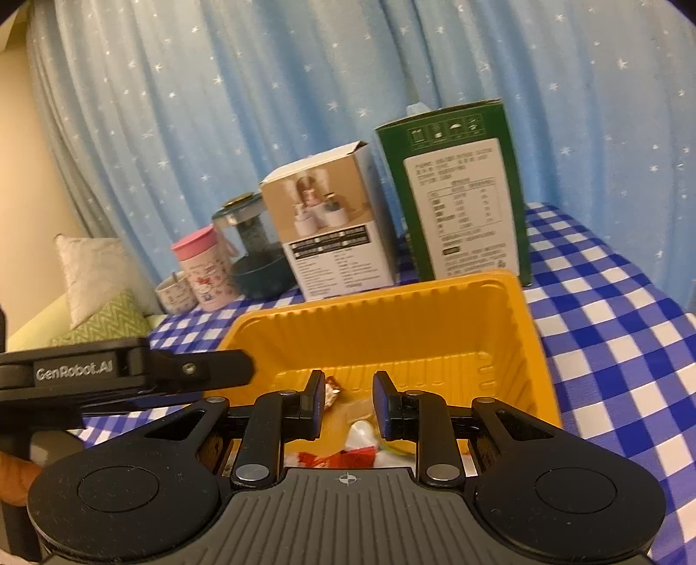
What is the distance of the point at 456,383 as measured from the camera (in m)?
0.253

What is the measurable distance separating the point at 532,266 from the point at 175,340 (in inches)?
22.12

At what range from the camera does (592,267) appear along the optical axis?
30.7 cm

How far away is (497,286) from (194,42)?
85.5cm

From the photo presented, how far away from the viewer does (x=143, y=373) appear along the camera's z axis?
0.104 meters

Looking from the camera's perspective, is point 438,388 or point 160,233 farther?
point 160,233

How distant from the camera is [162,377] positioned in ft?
0.382

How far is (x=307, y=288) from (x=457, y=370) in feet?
0.869

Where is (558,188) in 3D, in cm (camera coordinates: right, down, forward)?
(42.1, -22.3, 52.1)

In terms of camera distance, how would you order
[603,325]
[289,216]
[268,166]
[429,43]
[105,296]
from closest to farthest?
[603,325] < [289,216] < [429,43] < [268,166] < [105,296]

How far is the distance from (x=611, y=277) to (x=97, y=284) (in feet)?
4.762

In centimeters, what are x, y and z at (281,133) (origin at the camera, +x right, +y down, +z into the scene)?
(-14.9, -37.6, 65.1)

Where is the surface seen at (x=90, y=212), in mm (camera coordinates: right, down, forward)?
(-1212, -416, 1138)

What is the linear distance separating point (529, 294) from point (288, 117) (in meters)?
0.607

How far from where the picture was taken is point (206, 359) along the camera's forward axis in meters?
0.141

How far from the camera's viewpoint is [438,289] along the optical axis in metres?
0.256

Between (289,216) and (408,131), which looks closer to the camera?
(408,131)

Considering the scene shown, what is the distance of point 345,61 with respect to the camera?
44.3 centimetres

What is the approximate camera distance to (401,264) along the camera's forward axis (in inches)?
18.07

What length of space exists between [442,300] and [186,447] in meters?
0.230

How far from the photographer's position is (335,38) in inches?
16.56

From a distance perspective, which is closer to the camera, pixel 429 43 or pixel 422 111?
pixel 422 111

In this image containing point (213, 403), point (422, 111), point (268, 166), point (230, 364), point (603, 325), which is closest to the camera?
point (213, 403)
